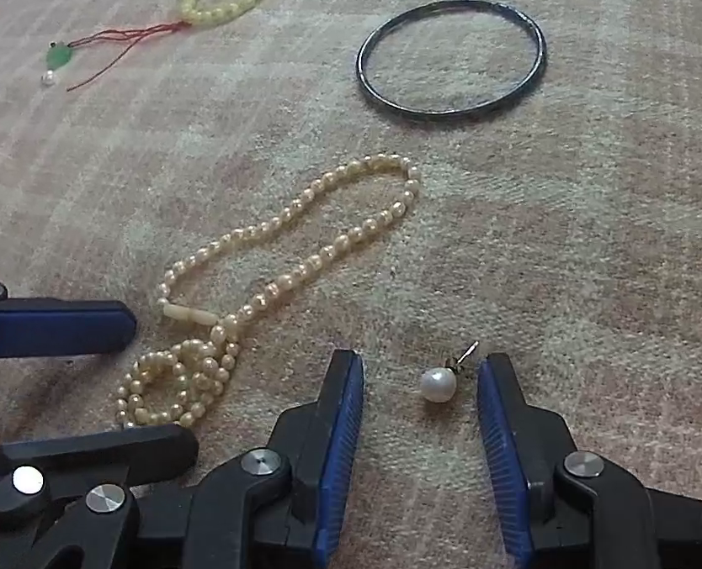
Query: What is the depth value of the surface at (162, 389)? Report lengths in cm.
Result: Estimated at 14.1 cm.
Query: What is the depth value of the surface at (517, 307)? Report lengths in cm.
Result: Estimated at 12.5 cm.
Query: What is the depth value of the surface at (233, 335)? Report lengths in cm.
Result: Estimated at 14.3 cm.
